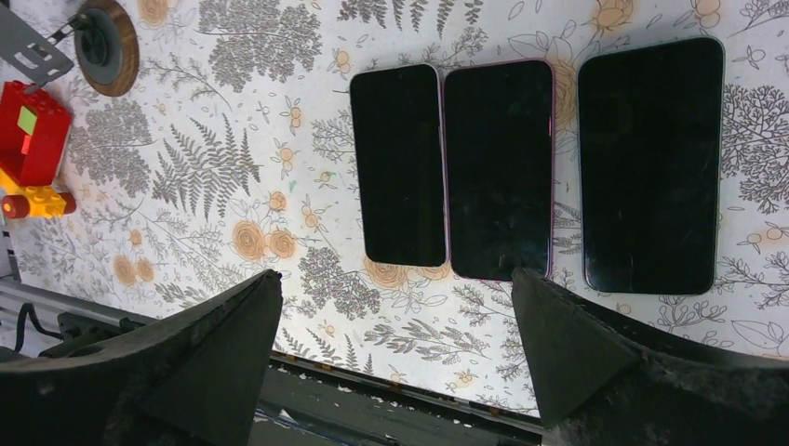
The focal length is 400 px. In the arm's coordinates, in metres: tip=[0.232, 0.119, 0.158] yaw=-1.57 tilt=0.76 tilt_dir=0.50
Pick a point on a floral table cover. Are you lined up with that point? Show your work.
Floral table cover: pixel (209, 169)
Spot straight below the gripper: (485, 211)
Error right in the image ≈ -0.269 m
Error up in the image ≈ 0.022 m
Image right, in the arm's axes = (cos(yaw), sin(yaw)) = (cos(-1.57), sin(-1.57)) = (0.001, -1.000)
Image up, in the arm's axes = (-sin(yaw), cos(yaw)) = (1.000, 0.001)
Move = error right × image right + error up × image up = -0.269 × (0.001, -1.000) + 0.022 × (1.000, 0.001) = (0.022, 0.269) m
Goal = tip + move = (0.232, 0.119) + (0.022, 0.269) = (0.254, 0.388) m
Distance to move = √(0.022² + 0.269²) = 0.270 m
Lined up (within 0.02 m)? 0.270 ≥ 0.02, so no
